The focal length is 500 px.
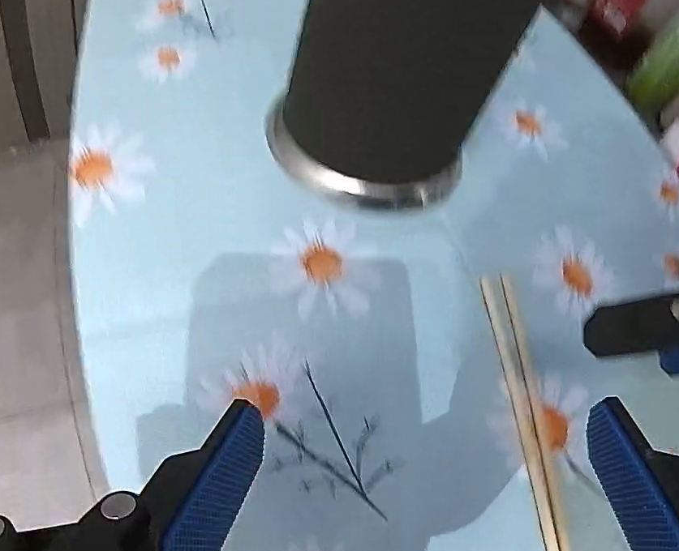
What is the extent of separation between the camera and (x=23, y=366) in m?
1.01

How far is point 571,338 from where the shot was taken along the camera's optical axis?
9.73 inches

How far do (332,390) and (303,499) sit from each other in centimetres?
4.9

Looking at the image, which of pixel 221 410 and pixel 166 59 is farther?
pixel 166 59

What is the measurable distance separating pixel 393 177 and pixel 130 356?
0.512 feet

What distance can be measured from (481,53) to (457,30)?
20 mm

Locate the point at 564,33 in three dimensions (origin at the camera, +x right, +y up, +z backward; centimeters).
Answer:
(21.5, 24.5, -42.2)

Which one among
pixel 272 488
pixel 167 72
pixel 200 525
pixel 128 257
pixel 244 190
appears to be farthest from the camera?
pixel 167 72

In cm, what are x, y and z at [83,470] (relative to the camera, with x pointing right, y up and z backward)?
(-57.3, -41.1, -92.9)

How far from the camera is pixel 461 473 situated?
198mm

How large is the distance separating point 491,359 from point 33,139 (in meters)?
1.54

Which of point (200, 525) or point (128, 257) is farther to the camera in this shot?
point (128, 257)

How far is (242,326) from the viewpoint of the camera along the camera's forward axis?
21.7 centimetres

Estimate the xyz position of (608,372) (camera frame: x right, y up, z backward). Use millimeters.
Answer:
(144, -54, -240)

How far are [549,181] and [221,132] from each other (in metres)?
0.21

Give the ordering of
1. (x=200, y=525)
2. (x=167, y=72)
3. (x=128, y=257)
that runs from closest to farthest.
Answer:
(x=200, y=525)
(x=128, y=257)
(x=167, y=72)

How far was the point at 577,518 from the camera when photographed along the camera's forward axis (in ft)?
0.63

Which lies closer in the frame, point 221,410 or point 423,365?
point 221,410

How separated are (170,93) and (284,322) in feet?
0.55

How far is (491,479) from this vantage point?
199 millimetres

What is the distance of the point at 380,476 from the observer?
193 millimetres

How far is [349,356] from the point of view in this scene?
219mm

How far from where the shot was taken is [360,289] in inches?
9.39
